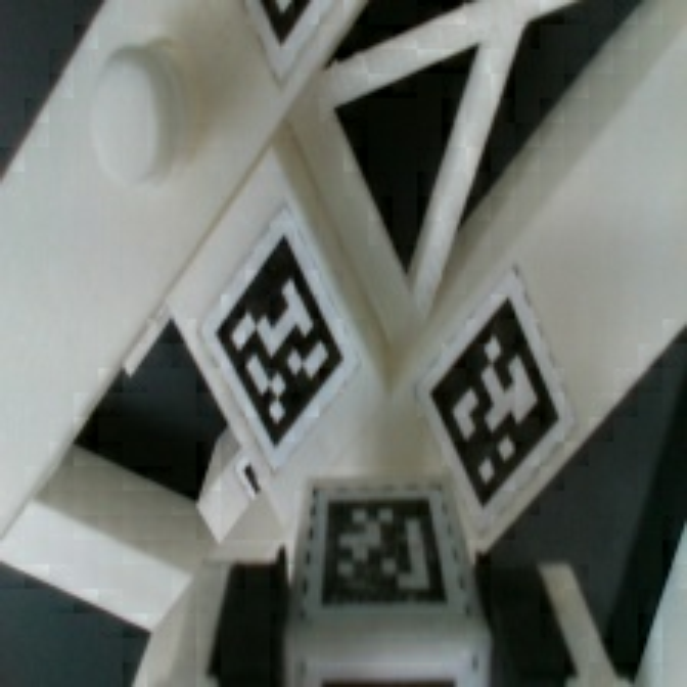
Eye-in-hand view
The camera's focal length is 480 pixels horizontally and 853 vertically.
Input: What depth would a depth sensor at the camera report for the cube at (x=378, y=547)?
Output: 8 cm
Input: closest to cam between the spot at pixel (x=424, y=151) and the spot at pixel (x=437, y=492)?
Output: the spot at pixel (x=437, y=492)
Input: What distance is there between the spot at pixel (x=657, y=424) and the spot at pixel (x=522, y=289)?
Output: 14 cm
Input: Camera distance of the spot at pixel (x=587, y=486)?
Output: 22 cm
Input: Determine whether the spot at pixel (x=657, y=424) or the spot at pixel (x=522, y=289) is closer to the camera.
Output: the spot at pixel (x=522, y=289)
